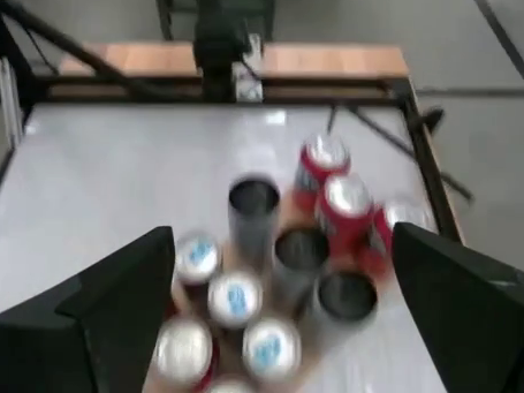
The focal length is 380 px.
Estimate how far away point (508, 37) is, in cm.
227.4
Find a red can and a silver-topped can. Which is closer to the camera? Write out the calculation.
Red can: at (397, 210), depth ≈ 42.1 cm
Silver-topped can: at (272, 341), depth ≈ 33.7 cm
Depths: 33.7 < 42.1
Answer: silver-topped can
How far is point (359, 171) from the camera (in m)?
0.652
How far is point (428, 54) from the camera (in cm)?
217.7
